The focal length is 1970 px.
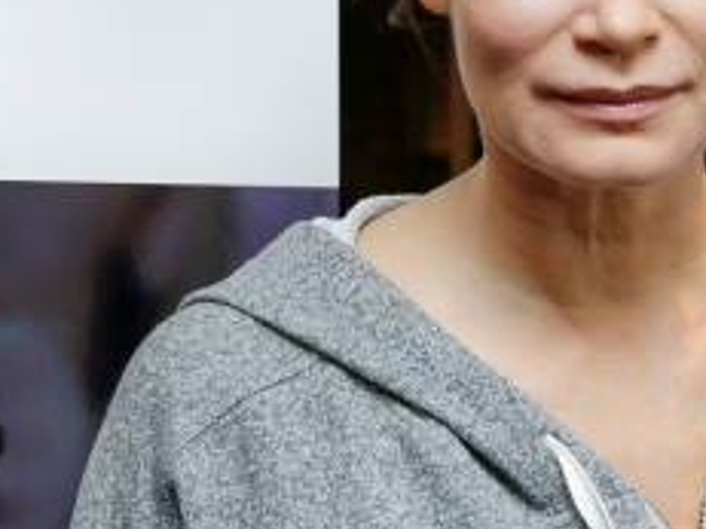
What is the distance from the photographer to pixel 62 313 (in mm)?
1330

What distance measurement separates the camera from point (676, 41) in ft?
3.62

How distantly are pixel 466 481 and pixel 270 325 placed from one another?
15 cm

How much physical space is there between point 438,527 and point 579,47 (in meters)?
0.29

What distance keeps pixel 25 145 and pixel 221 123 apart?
18 centimetres

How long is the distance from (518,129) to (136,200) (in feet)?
1.15

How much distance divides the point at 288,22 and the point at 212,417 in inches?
16.7

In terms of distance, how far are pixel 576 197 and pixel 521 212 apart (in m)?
0.04

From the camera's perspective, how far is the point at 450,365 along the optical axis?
117 centimetres

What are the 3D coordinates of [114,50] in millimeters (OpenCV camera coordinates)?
(-161, -146, 1356)

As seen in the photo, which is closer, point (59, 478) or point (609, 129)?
point (609, 129)

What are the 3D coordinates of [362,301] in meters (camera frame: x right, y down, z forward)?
(0.01, 0.02, 1.20)

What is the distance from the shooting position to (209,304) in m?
1.21

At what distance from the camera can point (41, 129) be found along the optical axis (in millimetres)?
1308

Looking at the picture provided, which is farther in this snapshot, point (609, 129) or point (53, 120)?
point (53, 120)

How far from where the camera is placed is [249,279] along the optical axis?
122 centimetres

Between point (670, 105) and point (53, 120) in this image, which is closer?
point (670, 105)

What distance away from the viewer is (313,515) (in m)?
1.15

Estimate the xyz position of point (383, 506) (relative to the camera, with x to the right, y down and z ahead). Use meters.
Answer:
(0.02, 0.14, 1.14)

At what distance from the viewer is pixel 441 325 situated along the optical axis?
120cm

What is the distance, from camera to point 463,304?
124 cm
